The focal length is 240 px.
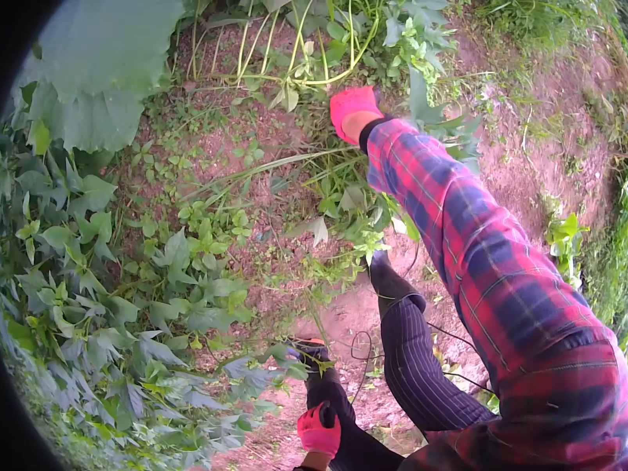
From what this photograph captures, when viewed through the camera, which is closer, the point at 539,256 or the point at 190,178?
the point at 539,256

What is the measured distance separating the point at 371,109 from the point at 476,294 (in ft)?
1.119

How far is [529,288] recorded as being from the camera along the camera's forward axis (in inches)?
4.61

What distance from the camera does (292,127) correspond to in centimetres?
44.9

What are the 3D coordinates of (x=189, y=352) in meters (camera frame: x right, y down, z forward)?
(-0.238, 0.212, 0.367)

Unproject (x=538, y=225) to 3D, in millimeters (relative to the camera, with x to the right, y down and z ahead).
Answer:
(945, -44, 695)

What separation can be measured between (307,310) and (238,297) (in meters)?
0.348

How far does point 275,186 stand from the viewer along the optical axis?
459mm

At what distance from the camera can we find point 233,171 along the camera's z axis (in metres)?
0.456

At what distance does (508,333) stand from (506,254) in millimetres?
62

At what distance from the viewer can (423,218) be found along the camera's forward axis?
22.0 centimetres

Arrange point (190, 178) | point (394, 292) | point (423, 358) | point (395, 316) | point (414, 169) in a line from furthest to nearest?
point (394, 292), point (395, 316), point (190, 178), point (423, 358), point (414, 169)

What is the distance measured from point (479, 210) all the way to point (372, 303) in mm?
736

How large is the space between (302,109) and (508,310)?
1.529 feet

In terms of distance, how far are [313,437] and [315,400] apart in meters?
0.178

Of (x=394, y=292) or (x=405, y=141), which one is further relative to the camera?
(x=394, y=292)

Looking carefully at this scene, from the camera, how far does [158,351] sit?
0.318 m

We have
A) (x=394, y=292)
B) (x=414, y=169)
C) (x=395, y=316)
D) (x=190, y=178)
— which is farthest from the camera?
(x=394, y=292)

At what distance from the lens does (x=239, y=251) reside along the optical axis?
0.534 metres

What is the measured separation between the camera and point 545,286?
109 millimetres

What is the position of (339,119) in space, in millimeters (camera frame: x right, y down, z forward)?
(39, -201, 383)

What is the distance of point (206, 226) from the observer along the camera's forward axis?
407mm

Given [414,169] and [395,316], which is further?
[395,316]
